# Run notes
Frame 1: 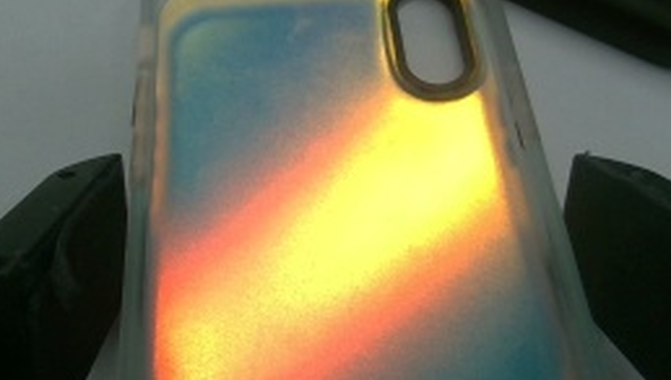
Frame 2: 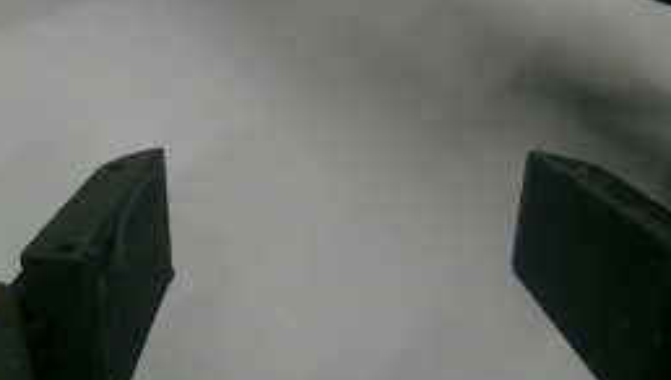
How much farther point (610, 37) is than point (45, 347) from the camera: 274 mm.
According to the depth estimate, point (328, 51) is 229 mm from the camera.
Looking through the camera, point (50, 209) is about 150 mm away.
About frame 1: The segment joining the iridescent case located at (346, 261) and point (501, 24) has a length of 49 mm.
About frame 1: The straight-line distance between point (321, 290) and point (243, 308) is 12 mm.
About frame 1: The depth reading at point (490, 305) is 83 mm.
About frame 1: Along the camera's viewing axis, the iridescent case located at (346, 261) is 85 mm out.
